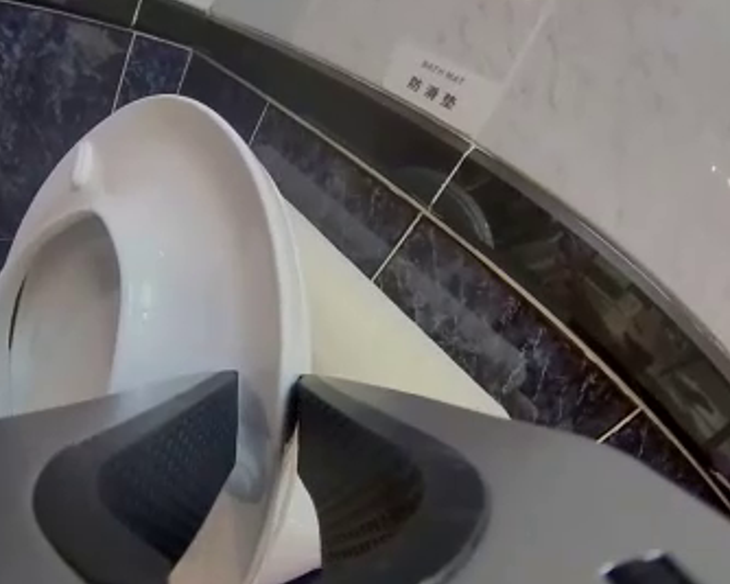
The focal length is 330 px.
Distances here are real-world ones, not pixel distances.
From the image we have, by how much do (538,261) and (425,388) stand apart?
0.401ft

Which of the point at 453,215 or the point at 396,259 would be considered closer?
the point at 453,215

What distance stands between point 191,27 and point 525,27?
47.0 cm

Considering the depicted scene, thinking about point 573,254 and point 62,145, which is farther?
point 62,145

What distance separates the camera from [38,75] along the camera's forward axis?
23.5 cm

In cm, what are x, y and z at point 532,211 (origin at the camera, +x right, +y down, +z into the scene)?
(12.6, -5.4, 24.1)

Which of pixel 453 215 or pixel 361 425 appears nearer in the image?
pixel 361 425

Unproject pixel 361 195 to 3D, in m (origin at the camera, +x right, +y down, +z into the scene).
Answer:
(-0.001, -0.090, 0.309)

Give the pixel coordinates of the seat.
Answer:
[189,272]

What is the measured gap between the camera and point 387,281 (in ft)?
1.038

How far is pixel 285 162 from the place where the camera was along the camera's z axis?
1.135ft

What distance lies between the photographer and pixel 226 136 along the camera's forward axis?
117 mm

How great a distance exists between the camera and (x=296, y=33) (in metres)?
0.296

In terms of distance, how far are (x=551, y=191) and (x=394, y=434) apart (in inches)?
8.88

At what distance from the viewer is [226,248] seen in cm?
12.1

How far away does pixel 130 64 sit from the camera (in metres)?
0.329

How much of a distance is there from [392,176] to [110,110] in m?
0.458

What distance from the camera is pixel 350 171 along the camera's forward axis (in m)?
0.308
